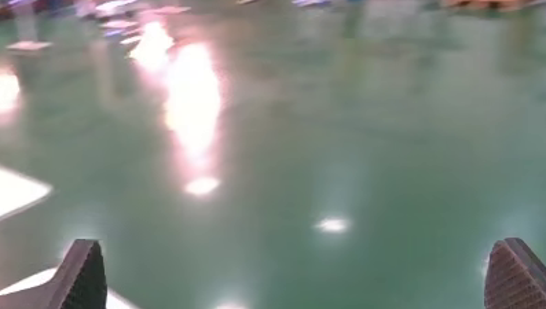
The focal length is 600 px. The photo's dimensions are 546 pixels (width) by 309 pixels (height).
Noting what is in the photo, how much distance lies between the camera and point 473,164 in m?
2.98

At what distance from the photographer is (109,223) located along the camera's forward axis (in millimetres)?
2463

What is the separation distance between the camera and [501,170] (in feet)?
9.57

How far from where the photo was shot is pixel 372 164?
297.8cm

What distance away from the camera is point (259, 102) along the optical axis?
3792mm

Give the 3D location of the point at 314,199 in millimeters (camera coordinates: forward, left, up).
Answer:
(2639, -179, -203)

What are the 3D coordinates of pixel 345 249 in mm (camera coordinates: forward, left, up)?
(2278, -277, -365)

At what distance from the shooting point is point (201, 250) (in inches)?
89.35

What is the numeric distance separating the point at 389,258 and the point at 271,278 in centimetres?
45.5

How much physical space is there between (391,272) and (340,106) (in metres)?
1.76

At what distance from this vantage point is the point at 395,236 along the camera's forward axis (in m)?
2.36

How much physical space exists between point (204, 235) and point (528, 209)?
4.554ft

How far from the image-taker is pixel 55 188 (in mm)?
2770

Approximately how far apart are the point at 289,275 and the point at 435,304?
1.674 feet

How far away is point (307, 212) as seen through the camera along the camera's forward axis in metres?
2.54

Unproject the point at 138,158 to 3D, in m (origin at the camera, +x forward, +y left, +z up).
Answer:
(3.063, 0.690, -0.025)
